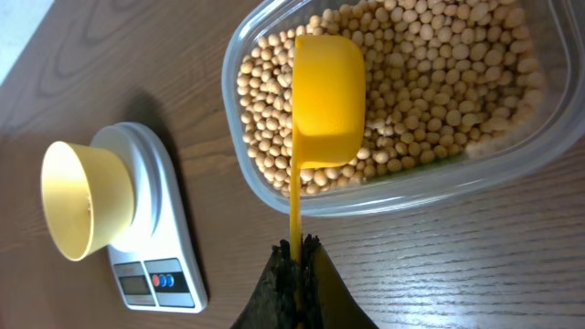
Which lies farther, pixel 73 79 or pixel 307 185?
pixel 73 79

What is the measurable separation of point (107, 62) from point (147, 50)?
3.70 inches

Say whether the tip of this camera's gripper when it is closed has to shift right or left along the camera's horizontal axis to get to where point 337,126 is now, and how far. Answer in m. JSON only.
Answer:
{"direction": "right", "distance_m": 0.020}

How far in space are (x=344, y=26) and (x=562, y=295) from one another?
18.3cm

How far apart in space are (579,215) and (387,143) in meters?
0.10

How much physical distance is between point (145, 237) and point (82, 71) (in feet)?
0.94

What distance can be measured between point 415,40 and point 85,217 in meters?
0.38

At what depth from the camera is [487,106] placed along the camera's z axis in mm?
140

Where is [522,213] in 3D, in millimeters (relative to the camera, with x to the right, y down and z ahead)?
(128, 28, 162)

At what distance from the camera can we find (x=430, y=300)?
19.1 cm

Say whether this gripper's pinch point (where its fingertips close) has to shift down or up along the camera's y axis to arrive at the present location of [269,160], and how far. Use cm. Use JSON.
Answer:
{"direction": "up", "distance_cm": 3.6}

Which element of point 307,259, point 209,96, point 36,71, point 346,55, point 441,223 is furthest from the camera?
point 36,71

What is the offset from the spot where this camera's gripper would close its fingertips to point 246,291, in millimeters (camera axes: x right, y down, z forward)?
(-41, 88, 186)

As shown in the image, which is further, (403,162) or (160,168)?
(160,168)

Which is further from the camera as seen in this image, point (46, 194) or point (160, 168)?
point (46, 194)

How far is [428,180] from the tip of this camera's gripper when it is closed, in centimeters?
7.0

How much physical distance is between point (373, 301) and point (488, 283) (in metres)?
0.07

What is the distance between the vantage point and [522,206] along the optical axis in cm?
16.2

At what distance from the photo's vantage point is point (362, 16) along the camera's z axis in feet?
0.51

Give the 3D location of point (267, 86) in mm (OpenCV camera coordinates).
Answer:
(-12, -42, 164)

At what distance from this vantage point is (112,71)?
1.261 feet

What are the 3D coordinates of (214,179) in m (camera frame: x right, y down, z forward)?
(-0.074, 0.017, 0.293)

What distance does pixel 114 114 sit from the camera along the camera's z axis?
1.275ft

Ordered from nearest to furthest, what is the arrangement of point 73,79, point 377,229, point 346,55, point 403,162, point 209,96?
1. point 346,55
2. point 403,162
3. point 377,229
4. point 209,96
5. point 73,79

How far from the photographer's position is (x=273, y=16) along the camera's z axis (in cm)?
15.7

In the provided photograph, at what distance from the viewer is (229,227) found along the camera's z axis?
0.29 metres

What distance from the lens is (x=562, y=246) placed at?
0.15 m
